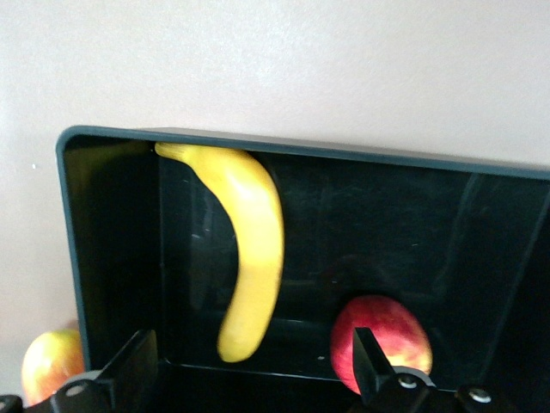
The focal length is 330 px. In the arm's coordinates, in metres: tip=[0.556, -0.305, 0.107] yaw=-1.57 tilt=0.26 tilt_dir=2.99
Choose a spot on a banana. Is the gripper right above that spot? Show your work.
Banana: at (253, 246)
Spot straight below the gripper: (266, 261)
Error right in the picture ≈ -0.009 m
Error up in the picture ≈ 0.012 m
Picture right, in the arm's axes = (cos(yaw), sin(yaw)) = (cos(-1.57), sin(-1.57)) = (0.001, -1.000)
Picture up, in the arm's axes = (-sin(yaw), cos(yaw)) = (1.000, 0.001)
Move = error right * picture right + error up * picture up = -0.009 * (0.001, -1.000) + 0.012 * (1.000, 0.001) = (0.012, 0.009) m
Goal = tip + move = (0.556, -0.305) + (0.012, 0.009) = (0.568, -0.296) m
Distance to move = sqrt(0.012^2 + 0.009^2) = 0.015 m
Lined up (within 0.02 m)? 0.015 < 0.02, so yes
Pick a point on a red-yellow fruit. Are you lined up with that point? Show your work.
Red-yellow fruit: at (51, 365)
Spot straight below the gripper: (266, 261)
Error right in the picture ≈ -0.181 m
Error up in the picture ≈ -0.093 m
Picture right, in the arm's axes = (cos(yaw), sin(yaw)) = (cos(-1.57), sin(-1.57)) = (0.001, -1.000)
Picture up, in the arm's axes = (-sin(yaw), cos(yaw)) = (1.000, 0.001)
Move = error right * picture right + error up * picture up = -0.181 * (0.001, -1.000) + (-0.093) * (1.000, 0.001) = (-0.093, 0.181) m
Goal = tip + move = (0.556, -0.305) + (-0.093, 0.181) = (0.463, -0.124) m
Distance to move = sqrt((-0.093)^2 + 0.181^2) = 0.203 m
Lined up (within 0.02 m)? 0.203 >= 0.02, so no
